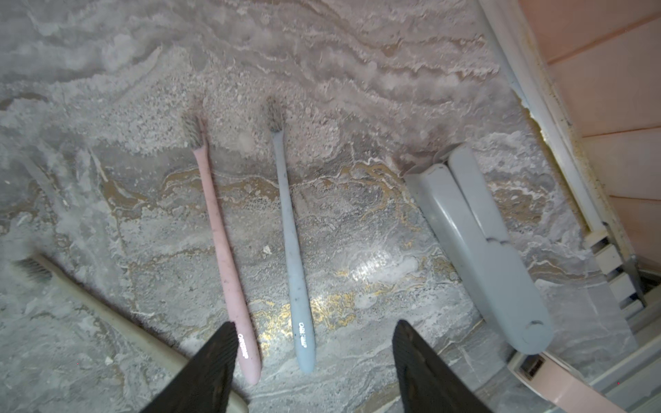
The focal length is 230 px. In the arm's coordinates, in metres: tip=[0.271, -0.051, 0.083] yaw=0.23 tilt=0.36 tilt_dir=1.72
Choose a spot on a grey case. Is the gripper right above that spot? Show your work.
Grey case: at (479, 242)
Spot straight below the gripper: (315, 265)
Error right in the picture: about 0.107 m
Error up in the picture: about 0.021 m
Picture right, in the arm's axes = (cos(yaw), sin(yaw)) = (cos(0.23), sin(0.23)) = (0.974, 0.228)
Picture up, in the arm's axes = (-sin(yaw), cos(yaw)) = (-0.228, 0.974)
Move = error right * picture right + error up * picture up = 0.107 * (0.974, 0.228) + 0.021 * (-0.228, 0.974) = (0.099, 0.045) m
New position = tip + move = (0.271, -0.051) + (0.099, 0.045) = (0.370, -0.006) m
Distance to move = sqrt(0.099^2 + 0.045^2) = 0.109 m
Lined up (within 0.02 m)? 0.109 >= 0.02, so no
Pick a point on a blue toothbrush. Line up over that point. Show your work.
Blue toothbrush: at (293, 242)
Spot straight below the gripper: (315, 265)
Error right in the picture: about -0.017 m
Error up in the picture: about 0.017 m
Picture right, in the arm's axes = (cos(yaw), sin(yaw)) = (cos(0.23), sin(0.23)) = (0.974, 0.228)
Picture up, in the arm's axes = (-sin(yaw), cos(yaw)) = (-0.228, 0.974)
Move = error right * picture right + error up * picture up = -0.017 * (0.974, 0.228) + 0.017 * (-0.228, 0.974) = (-0.020, 0.013) m
New position = tip + move = (0.271, -0.051) + (-0.020, 0.013) = (0.251, -0.038) m
Distance to move = sqrt((-0.020)^2 + 0.013^2) = 0.024 m
Lined up before moving (within 0.02 m)? 0.024 >= 0.02, so no
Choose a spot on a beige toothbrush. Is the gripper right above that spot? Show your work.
Beige toothbrush: at (107, 314)
Spot straight below the gripper: (315, 265)
Error right in the picture: about -0.147 m
Error up in the picture: about -0.030 m
Picture right, in the arm's axes = (cos(yaw), sin(yaw)) = (cos(0.23), sin(0.23)) = (0.974, 0.228)
Picture up, in the arm's axes = (-sin(yaw), cos(yaw)) = (-0.228, 0.974)
Move = error right * picture right + error up * picture up = -0.147 * (0.974, 0.228) + (-0.030) * (-0.228, 0.974) = (-0.136, -0.063) m
New position = tip + move = (0.271, -0.051) + (-0.136, -0.063) = (0.135, -0.114) m
Distance to move = sqrt((-0.136)^2 + (-0.063)^2) = 0.150 m
Lined up (within 0.02 m)? 0.150 >= 0.02, so no
